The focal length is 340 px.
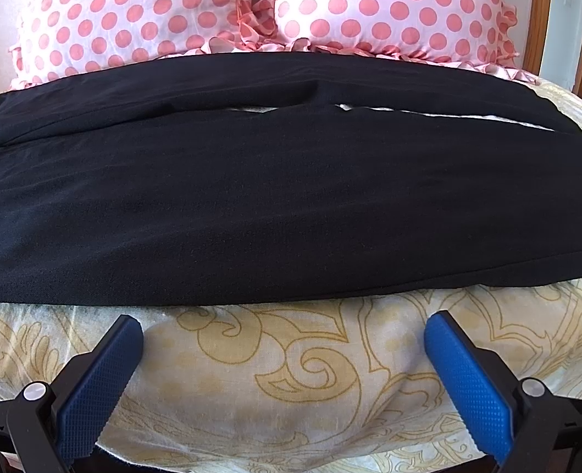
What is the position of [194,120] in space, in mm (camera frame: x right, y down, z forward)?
(-70, -84, 230)

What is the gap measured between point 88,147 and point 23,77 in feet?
1.446

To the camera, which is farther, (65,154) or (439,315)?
(65,154)

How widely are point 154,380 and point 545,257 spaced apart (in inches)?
6.99

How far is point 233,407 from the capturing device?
98mm

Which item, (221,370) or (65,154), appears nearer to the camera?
(221,370)

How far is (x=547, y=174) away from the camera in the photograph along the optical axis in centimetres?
18.6

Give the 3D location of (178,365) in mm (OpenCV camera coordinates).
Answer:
(-37, 43, 103)

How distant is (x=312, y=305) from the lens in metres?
0.120

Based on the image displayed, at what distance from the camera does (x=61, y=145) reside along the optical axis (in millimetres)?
214

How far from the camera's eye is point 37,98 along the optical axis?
31.9cm

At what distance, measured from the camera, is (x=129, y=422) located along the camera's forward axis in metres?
0.097

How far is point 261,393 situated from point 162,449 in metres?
0.050

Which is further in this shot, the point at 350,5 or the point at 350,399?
the point at 350,5

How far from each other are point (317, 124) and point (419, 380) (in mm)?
172

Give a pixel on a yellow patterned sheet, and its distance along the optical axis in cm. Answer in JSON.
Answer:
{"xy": [313, 358], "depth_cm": 10.7}

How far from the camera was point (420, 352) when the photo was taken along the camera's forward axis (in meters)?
0.108

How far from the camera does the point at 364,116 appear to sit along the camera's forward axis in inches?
9.08
